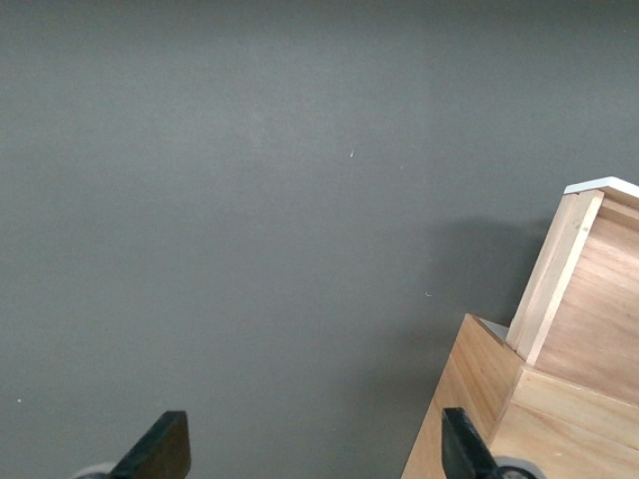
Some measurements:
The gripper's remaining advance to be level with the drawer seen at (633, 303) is 28.0 centimeters.
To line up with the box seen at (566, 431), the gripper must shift right.
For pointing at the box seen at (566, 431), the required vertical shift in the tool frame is down.
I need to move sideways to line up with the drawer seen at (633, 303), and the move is 30.6 centimeters to the right.
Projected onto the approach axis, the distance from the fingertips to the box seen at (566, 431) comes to 19.8 centimeters.
